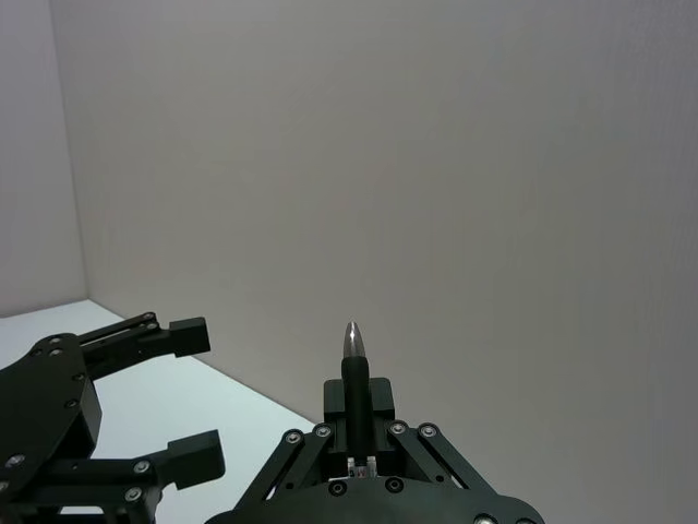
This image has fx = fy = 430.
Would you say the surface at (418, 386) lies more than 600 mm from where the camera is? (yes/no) no
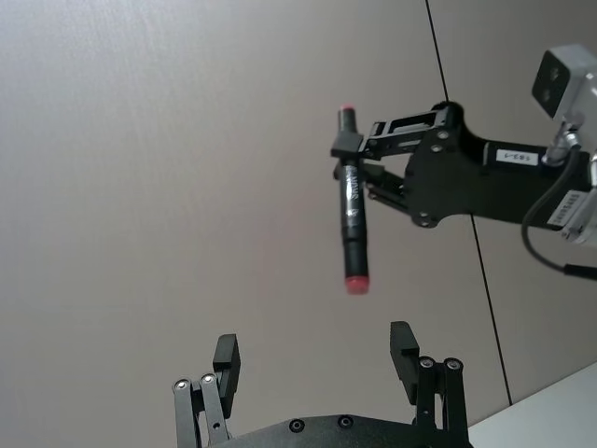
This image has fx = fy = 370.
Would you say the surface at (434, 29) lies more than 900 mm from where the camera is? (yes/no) no
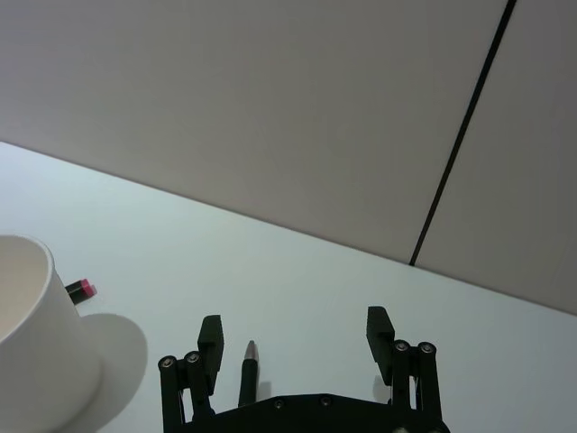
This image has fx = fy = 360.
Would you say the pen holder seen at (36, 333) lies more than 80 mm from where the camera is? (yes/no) yes
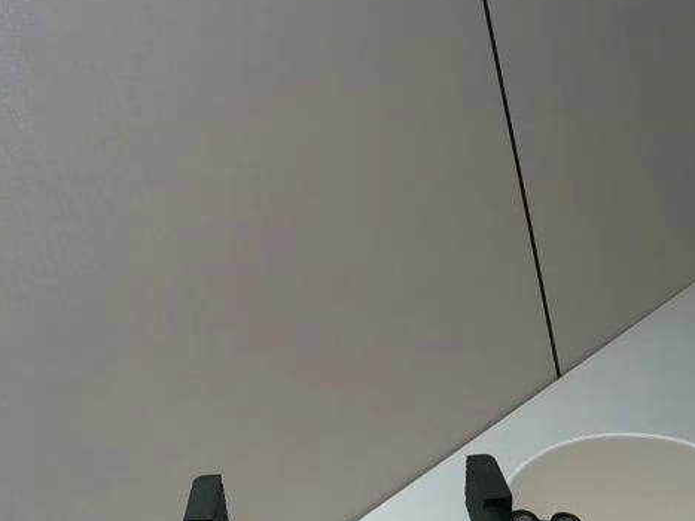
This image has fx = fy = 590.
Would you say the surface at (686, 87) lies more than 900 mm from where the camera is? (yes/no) no
